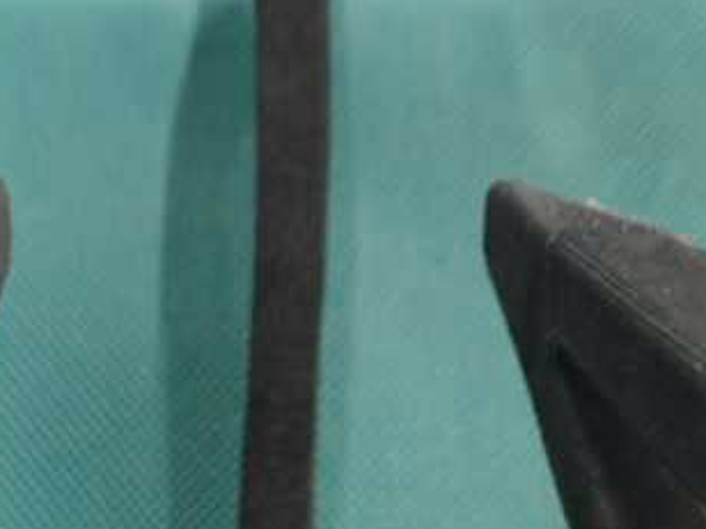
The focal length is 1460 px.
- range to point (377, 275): 22.6 centimeters
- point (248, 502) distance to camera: 20.7 centimeters
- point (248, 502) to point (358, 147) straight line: 5.9 centimeters
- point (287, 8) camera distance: 22.4 centimeters
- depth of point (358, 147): 23.1 centimeters
